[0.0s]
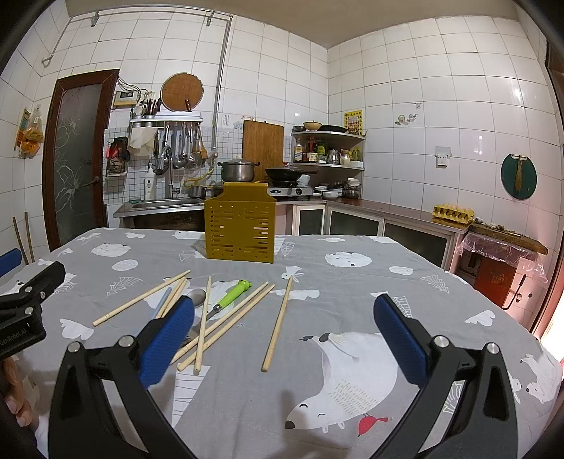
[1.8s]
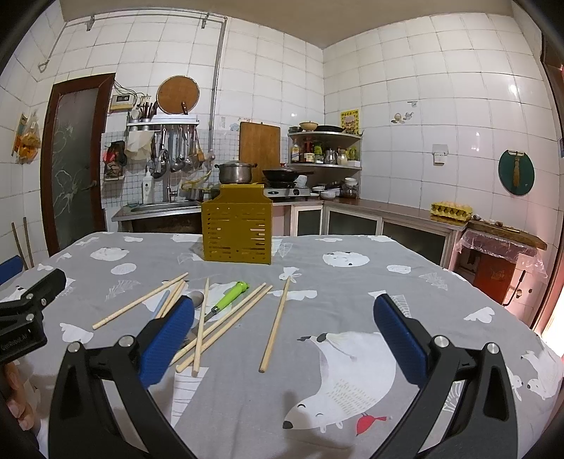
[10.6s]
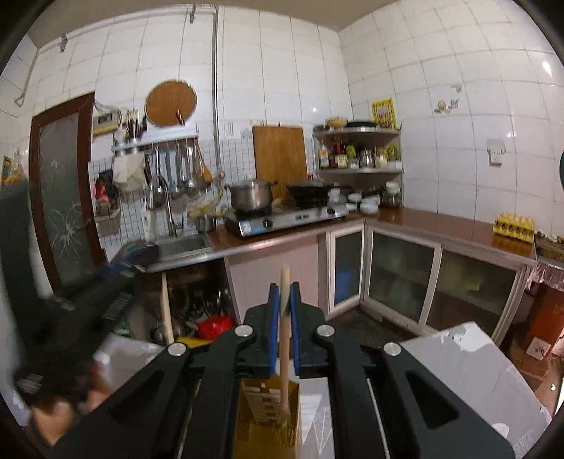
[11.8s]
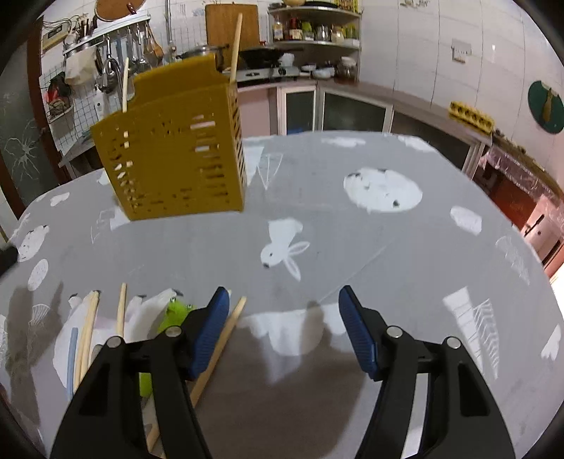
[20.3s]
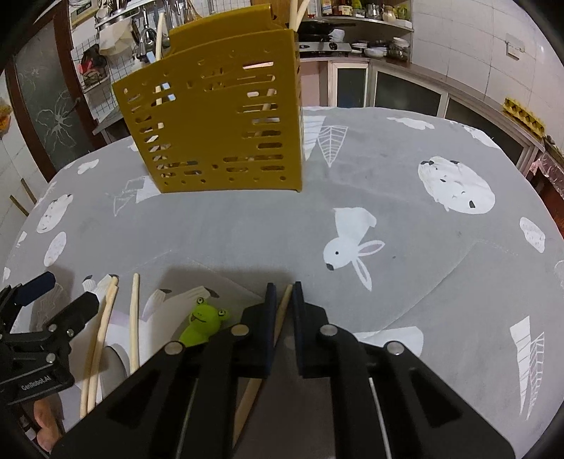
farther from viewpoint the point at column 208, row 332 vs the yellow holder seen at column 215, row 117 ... The yellow holder seen at column 215, row 117.
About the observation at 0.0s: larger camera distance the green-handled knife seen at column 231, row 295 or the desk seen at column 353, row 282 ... The desk.
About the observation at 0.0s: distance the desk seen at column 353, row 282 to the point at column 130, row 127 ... 1774 millimeters.
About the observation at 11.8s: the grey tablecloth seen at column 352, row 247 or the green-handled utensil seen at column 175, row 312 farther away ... The grey tablecloth.
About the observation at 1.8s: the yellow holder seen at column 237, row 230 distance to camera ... 451 millimeters.
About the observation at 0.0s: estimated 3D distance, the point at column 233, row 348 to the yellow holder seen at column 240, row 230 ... 276 millimeters.
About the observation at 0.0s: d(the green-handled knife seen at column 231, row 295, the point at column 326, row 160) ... 1973 millimeters.
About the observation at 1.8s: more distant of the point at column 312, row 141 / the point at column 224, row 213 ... The point at column 312, row 141.
